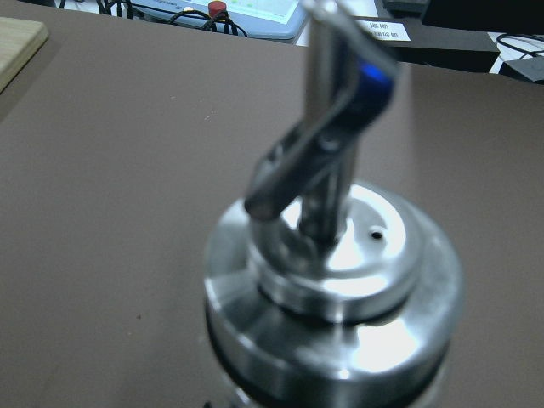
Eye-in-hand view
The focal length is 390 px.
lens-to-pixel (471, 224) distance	31.8 centimeters
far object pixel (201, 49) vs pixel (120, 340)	pixel (201, 49)
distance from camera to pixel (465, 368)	24.7 centimeters
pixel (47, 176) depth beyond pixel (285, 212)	18.2 centimeters
